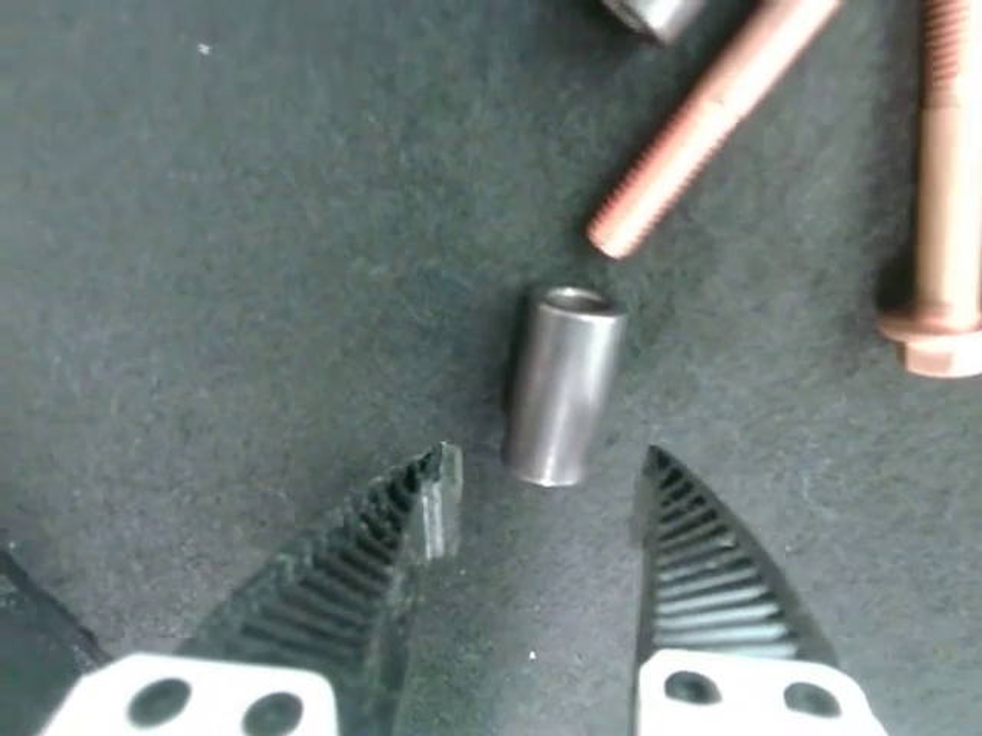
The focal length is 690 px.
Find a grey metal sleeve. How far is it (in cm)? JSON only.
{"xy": [563, 384], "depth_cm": 12.4}
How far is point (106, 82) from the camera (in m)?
0.117
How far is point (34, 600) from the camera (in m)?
0.162
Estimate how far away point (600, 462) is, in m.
0.148
